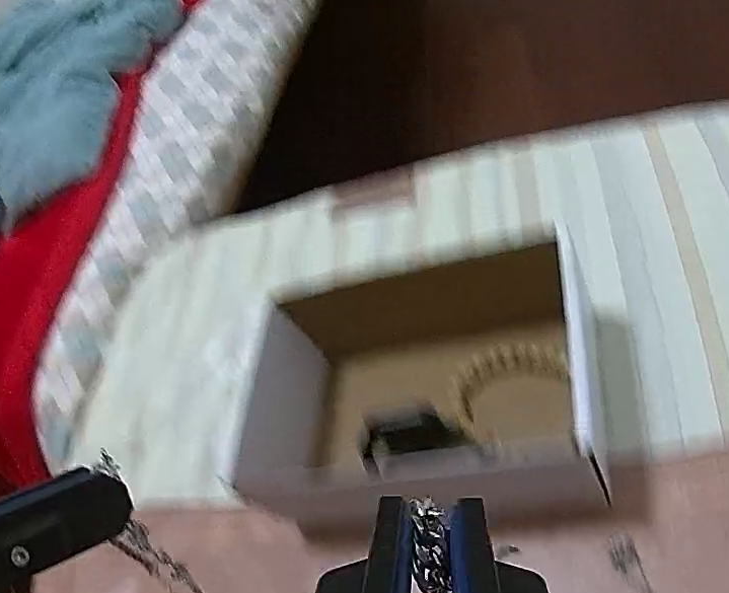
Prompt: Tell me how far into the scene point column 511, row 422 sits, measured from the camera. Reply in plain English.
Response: About 12.7 inches.

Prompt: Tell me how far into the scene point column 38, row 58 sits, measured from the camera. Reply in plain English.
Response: About 38.9 inches.

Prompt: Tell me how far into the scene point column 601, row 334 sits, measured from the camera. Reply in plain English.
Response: About 13.0 inches.

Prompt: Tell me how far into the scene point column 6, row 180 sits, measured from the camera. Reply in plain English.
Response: About 30.1 inches.

